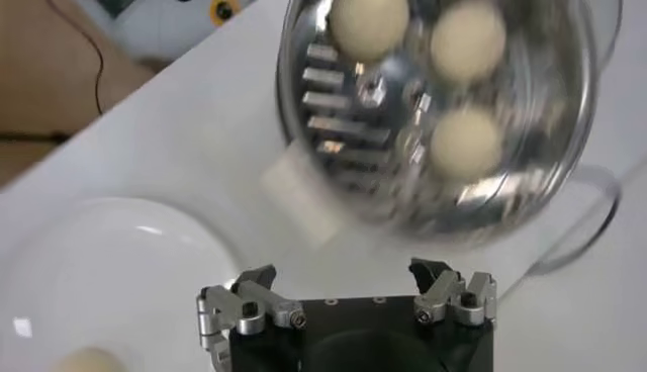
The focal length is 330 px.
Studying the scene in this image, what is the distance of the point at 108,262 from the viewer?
1.434ft

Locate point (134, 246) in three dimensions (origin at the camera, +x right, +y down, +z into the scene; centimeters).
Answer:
(-25.6, 7.2, 44.2)

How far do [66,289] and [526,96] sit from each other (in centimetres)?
61.5

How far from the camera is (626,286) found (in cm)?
53.4

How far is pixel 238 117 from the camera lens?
1.522ft

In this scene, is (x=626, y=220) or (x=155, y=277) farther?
(x=626, y=220)

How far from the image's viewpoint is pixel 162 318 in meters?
0.457

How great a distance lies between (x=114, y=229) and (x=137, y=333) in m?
0.146

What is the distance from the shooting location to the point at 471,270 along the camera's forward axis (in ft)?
1.823

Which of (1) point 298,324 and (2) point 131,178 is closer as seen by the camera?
(1) point 298,324

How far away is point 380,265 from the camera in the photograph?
52.8cm

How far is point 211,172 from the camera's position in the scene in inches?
18.19

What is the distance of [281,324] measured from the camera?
144mm

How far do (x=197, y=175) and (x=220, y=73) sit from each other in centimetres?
14.3

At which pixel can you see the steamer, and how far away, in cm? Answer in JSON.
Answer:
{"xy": [344, 111], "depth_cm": 33.8}

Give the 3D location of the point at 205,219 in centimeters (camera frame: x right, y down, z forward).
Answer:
(-16.9, 3.8, 46.5)

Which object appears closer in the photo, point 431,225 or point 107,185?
point 431,225

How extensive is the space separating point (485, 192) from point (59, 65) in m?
1.295
